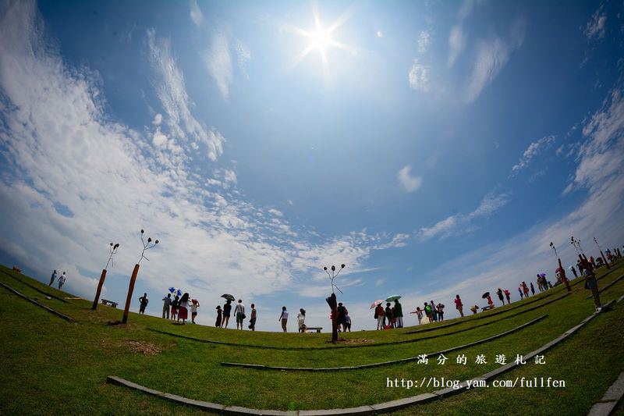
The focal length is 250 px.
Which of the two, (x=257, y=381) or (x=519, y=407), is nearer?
(x=519, y=407)

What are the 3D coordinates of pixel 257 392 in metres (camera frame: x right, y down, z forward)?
(-1.87, 6.26, 8.52)

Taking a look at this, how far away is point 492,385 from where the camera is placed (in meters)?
7.67

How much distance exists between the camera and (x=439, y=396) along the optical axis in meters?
7.30

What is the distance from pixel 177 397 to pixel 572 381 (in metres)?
11.2

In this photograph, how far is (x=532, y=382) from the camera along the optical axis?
7.33 metres

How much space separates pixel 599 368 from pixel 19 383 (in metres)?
16.6

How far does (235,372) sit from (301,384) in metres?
2.98

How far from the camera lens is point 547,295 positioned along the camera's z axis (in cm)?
2475

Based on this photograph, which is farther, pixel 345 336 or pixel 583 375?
pixel 345 336

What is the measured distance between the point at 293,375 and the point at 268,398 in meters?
2.39

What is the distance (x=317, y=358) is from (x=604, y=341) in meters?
11.1

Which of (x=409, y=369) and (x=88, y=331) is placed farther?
(x=88, y=331)

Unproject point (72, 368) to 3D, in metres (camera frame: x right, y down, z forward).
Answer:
(-8.47, 5.69, 8.87)

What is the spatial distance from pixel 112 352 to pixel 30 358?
2.62 metres

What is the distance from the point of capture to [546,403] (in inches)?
237

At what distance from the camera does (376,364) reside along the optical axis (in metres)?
11.0

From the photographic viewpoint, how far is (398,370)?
1023 cm

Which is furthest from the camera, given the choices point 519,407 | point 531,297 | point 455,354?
point 531,297

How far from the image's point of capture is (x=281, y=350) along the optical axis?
1447cm

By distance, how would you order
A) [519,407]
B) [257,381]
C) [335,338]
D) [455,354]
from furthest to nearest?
[335,338] → [455,354] → [257,381] → [519,407]

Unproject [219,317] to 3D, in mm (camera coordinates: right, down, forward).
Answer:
(-9289, 10974, 25156)

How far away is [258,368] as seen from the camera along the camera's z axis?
1099cm
